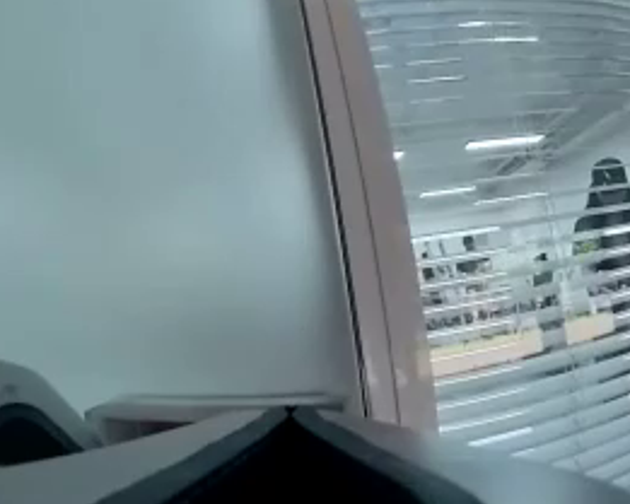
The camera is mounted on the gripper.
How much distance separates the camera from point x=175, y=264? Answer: approximately 32.4 cm
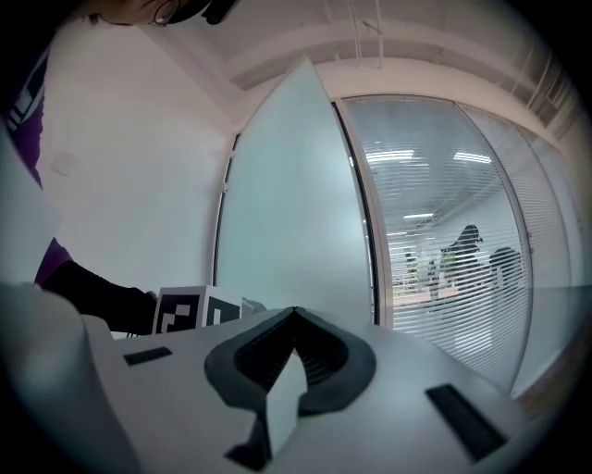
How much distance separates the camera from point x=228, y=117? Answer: approximately 101.0 cm
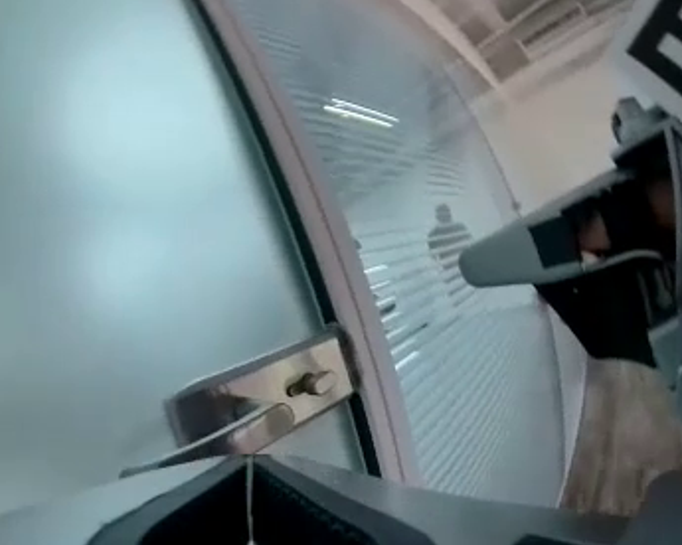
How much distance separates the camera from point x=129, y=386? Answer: approximately 17.1 cm
